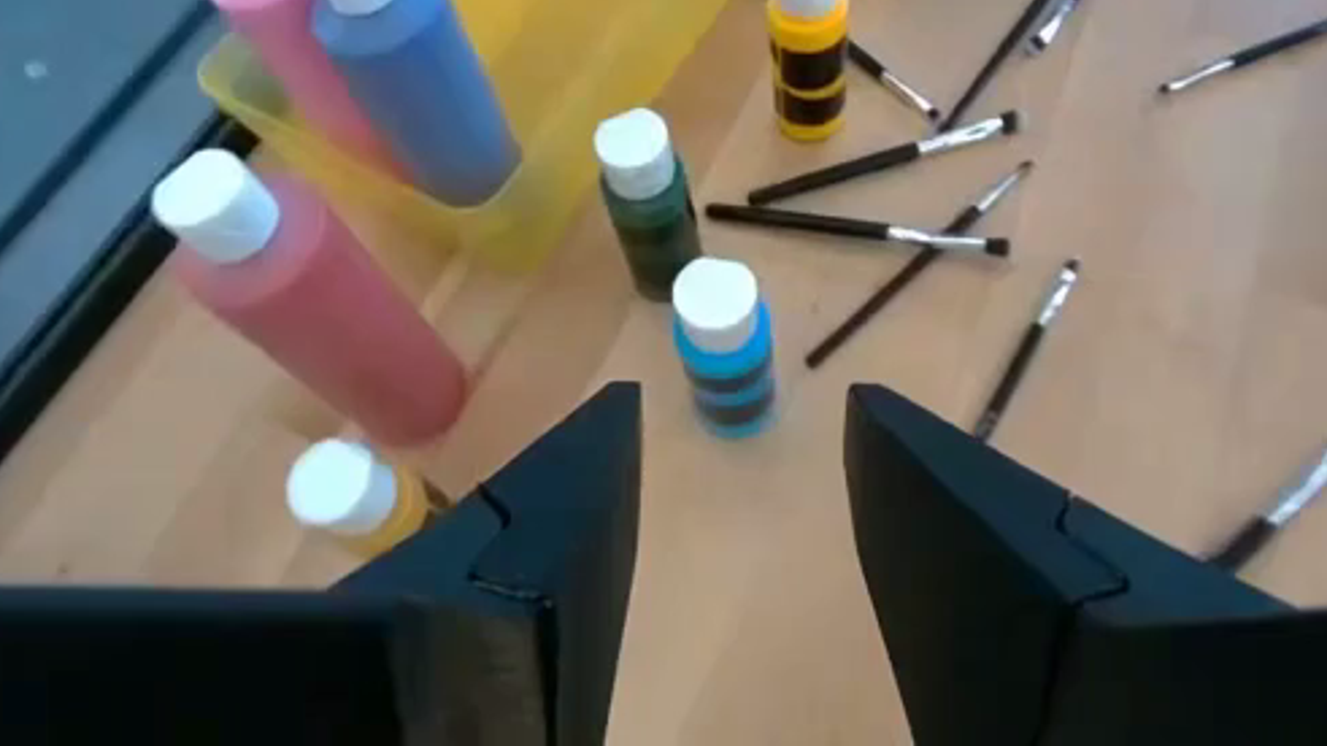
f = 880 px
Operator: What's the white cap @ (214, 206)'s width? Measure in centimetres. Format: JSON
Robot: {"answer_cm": 3.2}
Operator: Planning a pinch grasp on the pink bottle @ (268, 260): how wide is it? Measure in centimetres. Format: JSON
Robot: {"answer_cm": 4.4}
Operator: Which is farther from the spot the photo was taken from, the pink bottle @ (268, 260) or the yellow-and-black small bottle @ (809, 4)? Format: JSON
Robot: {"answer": "yellow-and-black small bottle"}
